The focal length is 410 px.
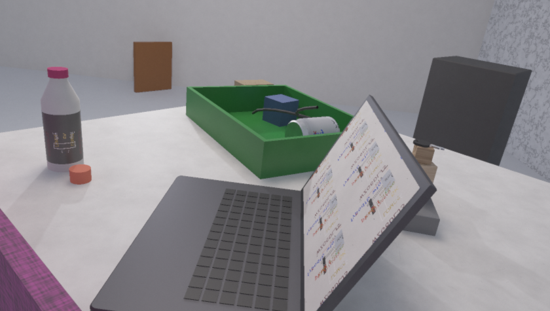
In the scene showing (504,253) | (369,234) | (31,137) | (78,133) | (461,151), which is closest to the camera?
(369,234)

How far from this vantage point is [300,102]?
44.03 inches

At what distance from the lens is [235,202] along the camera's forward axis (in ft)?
2.093

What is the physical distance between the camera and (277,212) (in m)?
0.624

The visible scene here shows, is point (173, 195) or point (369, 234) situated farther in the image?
point (173, 195)

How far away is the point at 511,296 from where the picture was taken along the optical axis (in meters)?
0.520

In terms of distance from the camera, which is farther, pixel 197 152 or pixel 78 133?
pixel 197 152

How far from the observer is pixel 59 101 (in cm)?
65.2

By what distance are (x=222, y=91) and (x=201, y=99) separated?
0.448 ft

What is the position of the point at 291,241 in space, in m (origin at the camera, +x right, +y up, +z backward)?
(0.022, -0.118, -0.557)

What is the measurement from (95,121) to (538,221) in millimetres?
931

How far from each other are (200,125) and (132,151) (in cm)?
21.2

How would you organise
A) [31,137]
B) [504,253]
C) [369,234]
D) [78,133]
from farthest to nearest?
1. [31,137]
2. [78,133]
3. [504,253]
4. [369,234]

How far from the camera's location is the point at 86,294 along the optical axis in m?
0.441

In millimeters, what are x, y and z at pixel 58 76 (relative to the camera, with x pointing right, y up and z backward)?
(-343, 126, -647)

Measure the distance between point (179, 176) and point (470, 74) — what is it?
143.2cm

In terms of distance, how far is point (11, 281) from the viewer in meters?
0.331

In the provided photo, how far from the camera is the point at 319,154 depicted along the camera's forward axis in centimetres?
81.0

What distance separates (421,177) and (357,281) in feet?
0.368

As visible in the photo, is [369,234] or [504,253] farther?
[504,253]

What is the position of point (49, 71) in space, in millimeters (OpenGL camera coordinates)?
(-356, 133, -644)

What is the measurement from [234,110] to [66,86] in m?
0.515

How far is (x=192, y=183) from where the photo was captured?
683 millimetres
